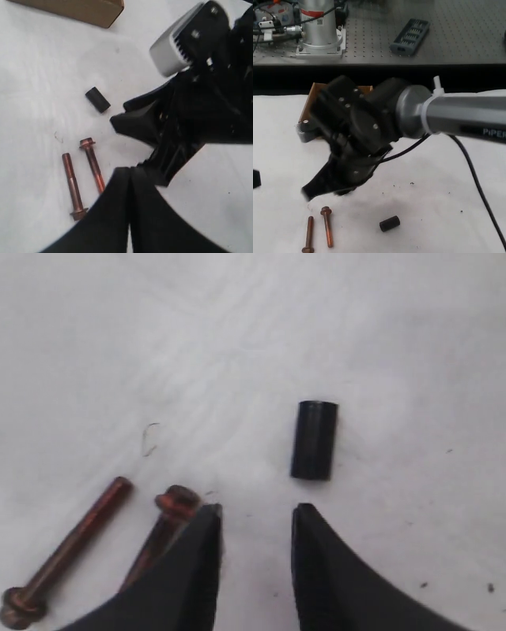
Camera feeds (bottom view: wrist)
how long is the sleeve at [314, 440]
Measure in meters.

0.034 m.

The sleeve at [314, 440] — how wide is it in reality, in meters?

Somewhere near 0.017 m.

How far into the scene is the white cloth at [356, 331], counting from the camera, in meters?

It's about 0.177 m away.

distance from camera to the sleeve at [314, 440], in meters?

Depth: 0.165 m.

